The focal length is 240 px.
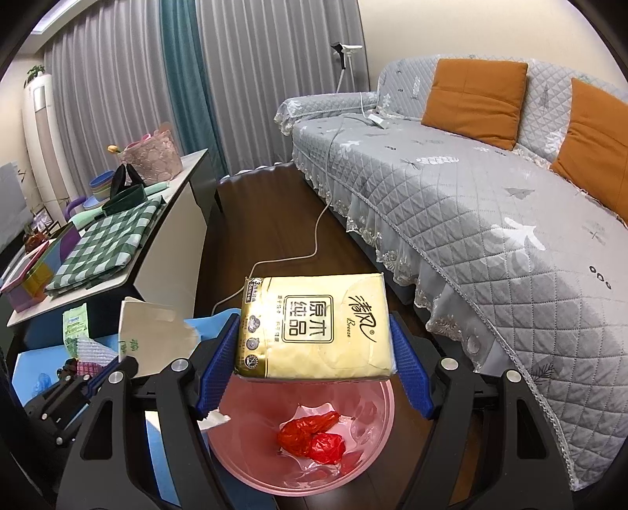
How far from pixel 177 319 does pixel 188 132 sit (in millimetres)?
1987

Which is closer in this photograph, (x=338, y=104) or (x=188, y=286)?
(x=188, y=286)

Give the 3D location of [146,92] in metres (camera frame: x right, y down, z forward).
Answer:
(-1.388, -1.369, 1.268)

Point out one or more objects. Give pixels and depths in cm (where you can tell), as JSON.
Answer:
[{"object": "yellow tissue pack", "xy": [318, 326], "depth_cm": 10.2}, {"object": "pink bin", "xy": [377, 443], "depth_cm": 20.5}, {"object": "green checked cloth", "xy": [106, 243], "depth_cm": 35.5}, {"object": "white cable", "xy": [316, 243]}, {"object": "grey quilted sofa", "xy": [491, 220], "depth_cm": 27.8}, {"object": "white side table", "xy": [173, 251], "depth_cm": 50.0}]

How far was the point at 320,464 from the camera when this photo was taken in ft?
1.17

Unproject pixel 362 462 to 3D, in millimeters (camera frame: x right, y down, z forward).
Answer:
(55, 231, 194)

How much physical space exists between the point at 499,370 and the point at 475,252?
199mm

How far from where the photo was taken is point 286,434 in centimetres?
37.1

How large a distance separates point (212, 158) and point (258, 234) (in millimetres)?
1163

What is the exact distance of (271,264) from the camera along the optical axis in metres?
0.93

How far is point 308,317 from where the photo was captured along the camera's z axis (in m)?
0.10

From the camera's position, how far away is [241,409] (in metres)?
0.33

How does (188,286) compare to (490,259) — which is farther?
(188,286)

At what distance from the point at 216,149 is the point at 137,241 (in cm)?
177.6

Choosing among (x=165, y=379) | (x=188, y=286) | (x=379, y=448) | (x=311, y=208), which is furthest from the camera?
(x=311, y=208)

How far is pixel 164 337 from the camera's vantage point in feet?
0.62

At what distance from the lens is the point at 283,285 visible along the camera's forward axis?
11.5 centimetres

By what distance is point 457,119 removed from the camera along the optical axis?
2.380 ft
